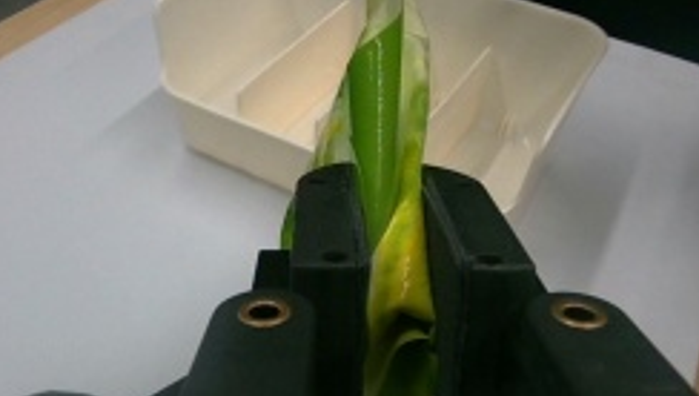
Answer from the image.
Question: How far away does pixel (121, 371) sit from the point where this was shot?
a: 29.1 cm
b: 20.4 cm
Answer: a

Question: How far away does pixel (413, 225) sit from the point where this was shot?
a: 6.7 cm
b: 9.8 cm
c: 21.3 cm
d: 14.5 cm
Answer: b

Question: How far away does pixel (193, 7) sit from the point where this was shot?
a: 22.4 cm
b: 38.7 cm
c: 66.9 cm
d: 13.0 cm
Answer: b

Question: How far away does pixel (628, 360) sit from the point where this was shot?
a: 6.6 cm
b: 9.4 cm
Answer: a

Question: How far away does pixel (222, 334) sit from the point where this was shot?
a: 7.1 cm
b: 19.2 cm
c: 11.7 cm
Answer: a

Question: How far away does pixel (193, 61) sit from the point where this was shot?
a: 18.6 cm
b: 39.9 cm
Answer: b

